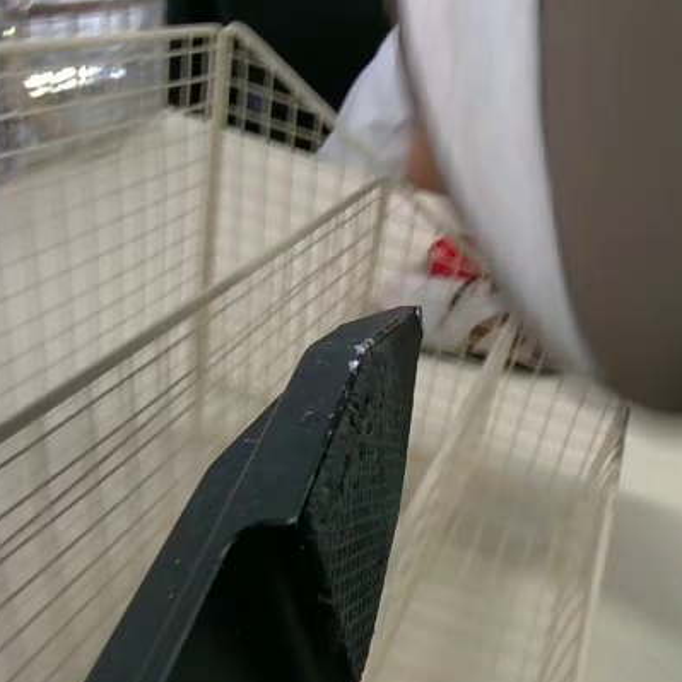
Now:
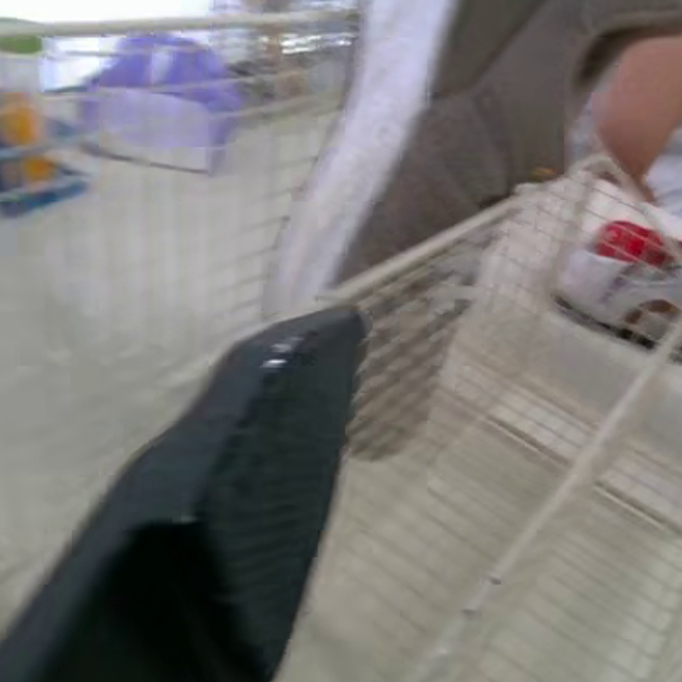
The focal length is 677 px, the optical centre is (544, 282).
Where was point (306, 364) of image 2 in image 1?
on the gripper
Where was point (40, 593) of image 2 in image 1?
on the gripper
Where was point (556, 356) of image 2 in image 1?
hidden
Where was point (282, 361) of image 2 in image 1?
on the gripper
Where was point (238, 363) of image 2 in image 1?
on the gripper
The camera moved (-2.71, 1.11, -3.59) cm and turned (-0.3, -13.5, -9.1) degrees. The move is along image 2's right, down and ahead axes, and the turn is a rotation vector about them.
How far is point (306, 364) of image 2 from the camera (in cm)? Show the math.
In image 1: it moves with the camera, so can't triangulate
Depth ≈ 7.8 cm
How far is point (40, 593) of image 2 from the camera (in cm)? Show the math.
In image 1: it moves with the camera, so can't triangulate
Depth ≈ 5.3 cm
